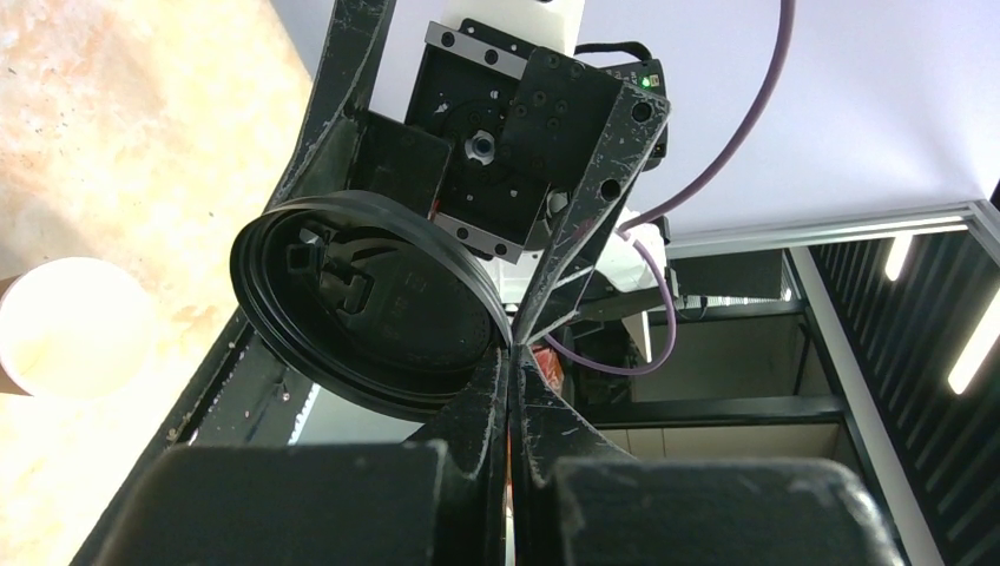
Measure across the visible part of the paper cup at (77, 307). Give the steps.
Actual size ≈ 8.6 cm
Edge pixels: (77, 258), (77, 397)
Apparent size = 397 - 258 = 139 px
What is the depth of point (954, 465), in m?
2.97
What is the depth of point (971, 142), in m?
0.73
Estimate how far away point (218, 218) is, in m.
0.52
